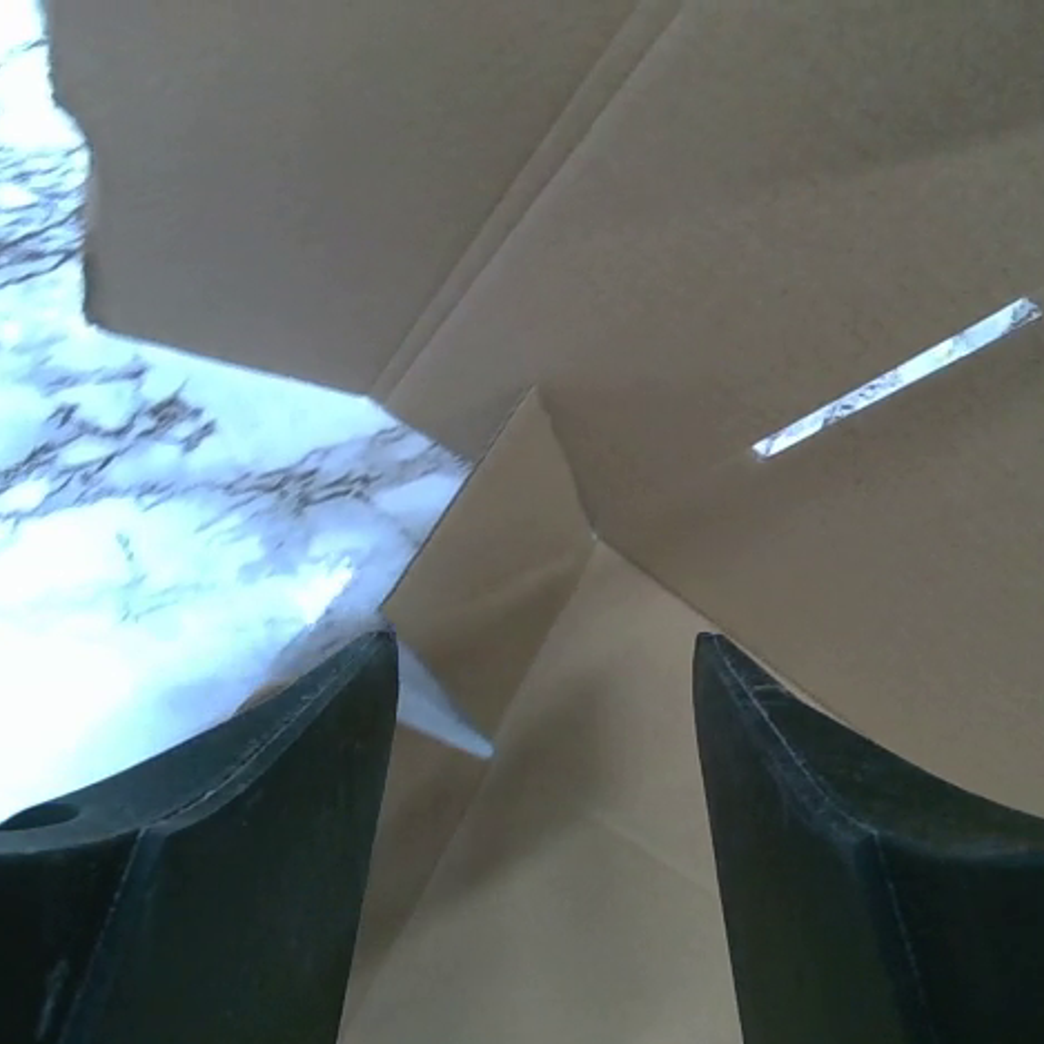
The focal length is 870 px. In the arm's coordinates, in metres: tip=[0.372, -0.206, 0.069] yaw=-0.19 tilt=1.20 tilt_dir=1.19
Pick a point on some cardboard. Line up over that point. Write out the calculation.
Cardboard: at (680, 221)
Where the gripper would land: (464, 682)
Offset right in the picture ≈ 0.002 m
Offset up in the picture ≈ 0.058 m
Picture right, in the arm's axes = (cos(yaw), sin(yaw)) = (cos(-0.19), sin(-0.19)) = (0.982, -0.189)
Picture up, in the arm's axes = (-sin(yaw), cos(yaw)) = (0.189, 0.982)
Move = offset right × picture right + offset up × picture up = 0.002 × (0.982, -0.189) + 0.058 × (0.189, 0.982) = (0.013, 0.057) m
Target = tip + move = (0.372, -0.206) + (0.013, 0.057) = (0.385, -0.149) m
Distance to move = √(0.013² + 0.057²) = 0.058 m
Already lined up (within 0.02 m)? 0.058 ≥ 0.02, so no
